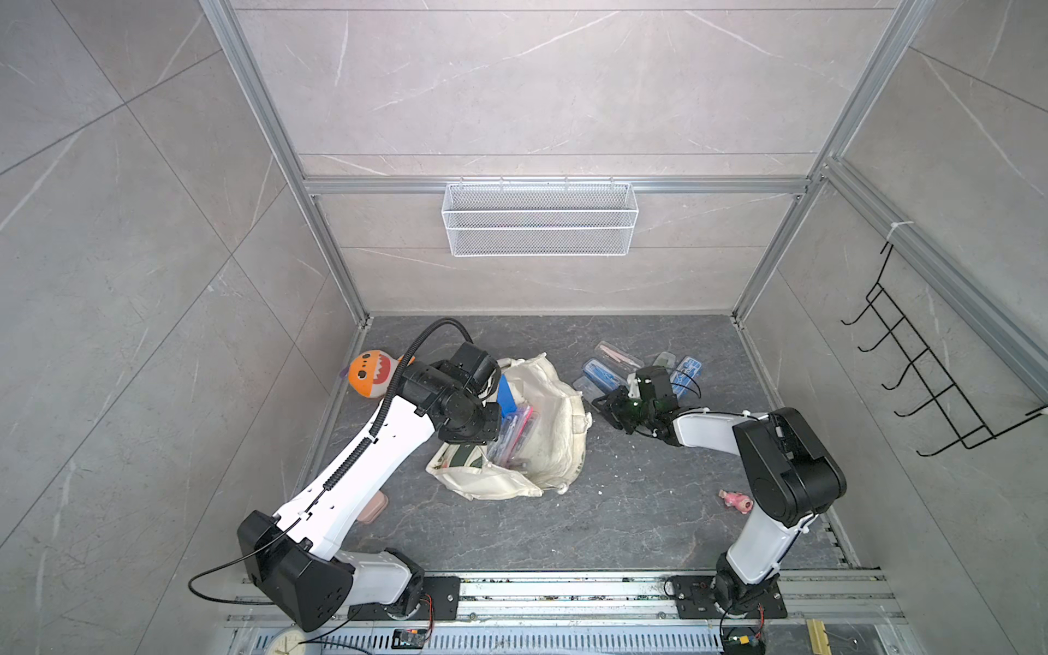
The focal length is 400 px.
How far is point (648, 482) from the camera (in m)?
0.900
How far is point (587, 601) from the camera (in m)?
0.761
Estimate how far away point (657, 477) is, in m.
0.907
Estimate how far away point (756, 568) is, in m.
0.608
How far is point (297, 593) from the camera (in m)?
0.375
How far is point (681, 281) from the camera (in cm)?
118.0
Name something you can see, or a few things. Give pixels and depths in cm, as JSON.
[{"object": "white wire mesh basket", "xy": [536, 224], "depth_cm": 102.4}, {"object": "white round clock", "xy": [285, 638], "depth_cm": 67.8}, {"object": "small pink toy figure", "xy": [738, 501], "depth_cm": 84.2}]
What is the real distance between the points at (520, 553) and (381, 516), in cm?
30.7
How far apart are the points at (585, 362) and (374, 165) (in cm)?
71.0
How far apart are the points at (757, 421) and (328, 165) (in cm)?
100.7
